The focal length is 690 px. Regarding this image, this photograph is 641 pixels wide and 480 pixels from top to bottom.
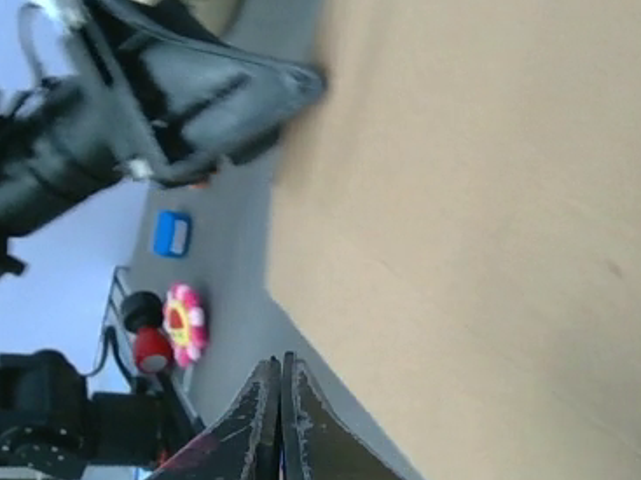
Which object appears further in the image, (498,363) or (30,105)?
(30,105)

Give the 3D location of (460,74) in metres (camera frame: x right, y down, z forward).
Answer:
(0.045, -0.054, 0.227)

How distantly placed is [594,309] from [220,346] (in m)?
0.39

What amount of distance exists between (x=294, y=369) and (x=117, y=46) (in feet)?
0.75

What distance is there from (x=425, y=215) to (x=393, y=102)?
0.05 metres

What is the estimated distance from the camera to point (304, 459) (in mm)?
88

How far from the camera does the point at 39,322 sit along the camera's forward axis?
32.92 inches

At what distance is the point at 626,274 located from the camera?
0.16m

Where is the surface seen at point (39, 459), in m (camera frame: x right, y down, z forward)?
(-0.214, 0.167, 0.504)

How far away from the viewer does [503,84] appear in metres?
0.21

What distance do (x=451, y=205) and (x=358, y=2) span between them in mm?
115

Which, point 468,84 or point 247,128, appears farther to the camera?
point 247,128

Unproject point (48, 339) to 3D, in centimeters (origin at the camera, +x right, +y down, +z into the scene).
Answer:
(-34.4, 12.6, 84.8)

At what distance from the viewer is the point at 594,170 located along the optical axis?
175mm

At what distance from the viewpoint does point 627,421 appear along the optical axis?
0.15m

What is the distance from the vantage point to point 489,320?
20.0 centimetres

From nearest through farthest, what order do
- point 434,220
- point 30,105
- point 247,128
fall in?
1. point 434,220
2. point 247,128
3. point 30,105

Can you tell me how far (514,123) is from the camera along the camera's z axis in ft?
0.66

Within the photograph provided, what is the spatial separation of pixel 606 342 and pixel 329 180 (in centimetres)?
15.3

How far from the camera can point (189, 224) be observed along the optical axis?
625 millimetres

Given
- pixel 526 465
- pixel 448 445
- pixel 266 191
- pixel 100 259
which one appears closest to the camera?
pixel 526 465

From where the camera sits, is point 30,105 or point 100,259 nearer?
point 30,105
